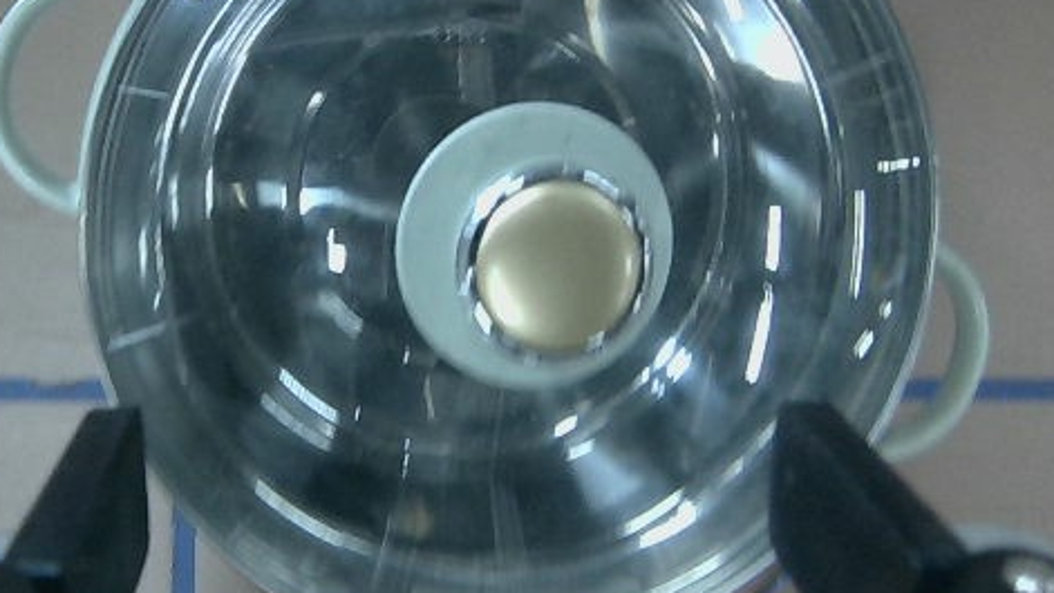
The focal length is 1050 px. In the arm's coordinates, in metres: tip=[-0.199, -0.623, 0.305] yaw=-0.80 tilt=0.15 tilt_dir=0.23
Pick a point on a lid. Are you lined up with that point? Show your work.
Lid: pixel (509, 144)
Spot straight below the gripper: (407, 310)
Gap right in the picture ≈ 0.024 m
Gap up in the picture ≈ 0.041 m
Picture right, in the arm's axes = (cos(yaw), sin(yaw)) = (cos(-0.80), sin(-0.80)) = (0.697, -0.717)
Picture up, in the arm's axes = (-sin(yaw), cos(yaw)) = (0.717, 0.697)
Move = gap right * picture right + gap up * picture up = 0.024 * (0.697, -0.717) + 0.041 * (0.717, 0.697) = (0.046, 0.011) m
Goal = tip + move = (-0.199, -0.623) + (0.046, 0.011) = (-0.153, -0.612) m
Length of the move = sqrt(0.046^2 + 0.011^2) = 0.047 m
Lined up (within 0.02 m)? 0.047 >= 0.02, so no
